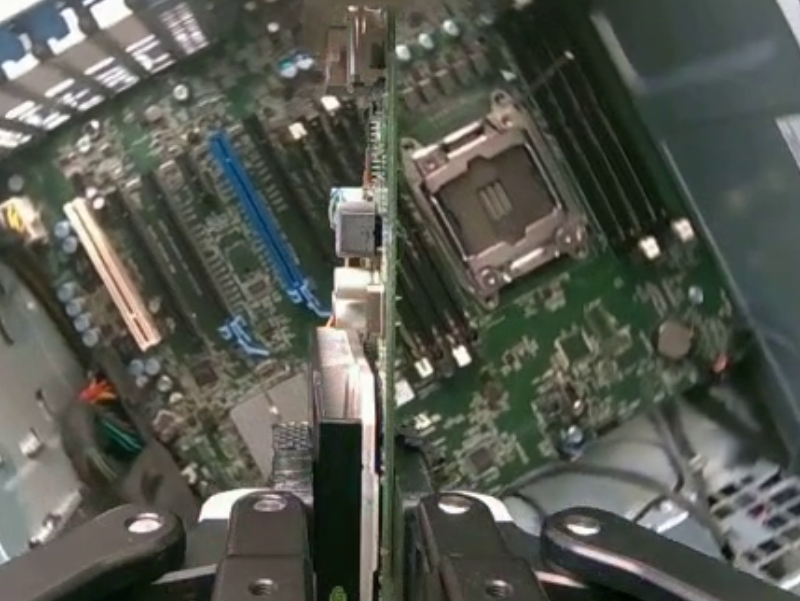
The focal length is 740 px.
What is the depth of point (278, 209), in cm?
39.2
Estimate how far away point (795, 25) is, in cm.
24.9
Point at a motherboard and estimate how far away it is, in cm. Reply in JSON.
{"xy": [565, 301], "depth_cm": 39.9}
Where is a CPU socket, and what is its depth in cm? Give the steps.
Pixel: (495, 193)
Edge pixels: (459, 129), (533, 269)
Size in the image = √((533 − 459)² + (269 − 129)²) = 158 px
True size ≈ 8.5 cm
Depth = focal length × true size / size in the image = 740 × 8.5 / 158 = 39.8 cm
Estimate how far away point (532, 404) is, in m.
0.400
